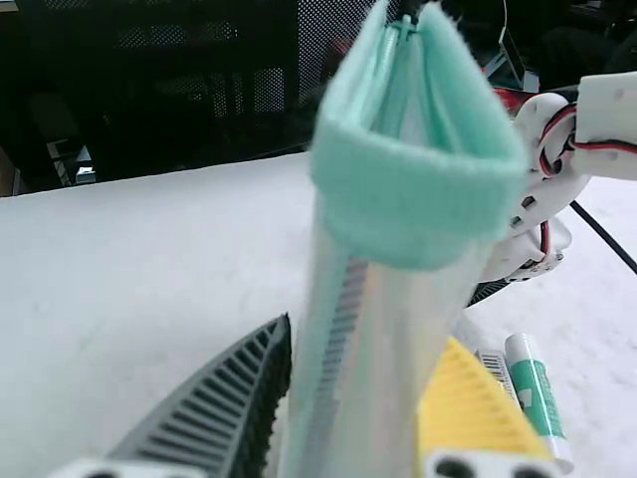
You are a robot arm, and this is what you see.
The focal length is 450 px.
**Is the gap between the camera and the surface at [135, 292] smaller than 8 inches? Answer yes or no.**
no

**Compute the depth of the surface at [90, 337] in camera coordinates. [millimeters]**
305 millimeters

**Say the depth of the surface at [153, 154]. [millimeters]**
631 millimeters

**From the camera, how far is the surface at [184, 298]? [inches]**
13.2 inches

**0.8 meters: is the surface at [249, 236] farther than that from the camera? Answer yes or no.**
no

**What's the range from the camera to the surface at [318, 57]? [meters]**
0.581 meters

